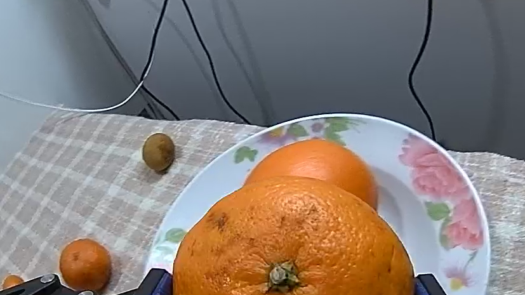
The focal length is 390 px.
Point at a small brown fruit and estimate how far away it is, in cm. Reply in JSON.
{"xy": [159, 149], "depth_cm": 29.9}
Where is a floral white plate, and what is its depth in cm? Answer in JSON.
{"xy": [428, 200], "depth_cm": 19.0}
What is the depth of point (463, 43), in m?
0.317
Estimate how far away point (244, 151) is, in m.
0.245
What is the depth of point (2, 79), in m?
0.413
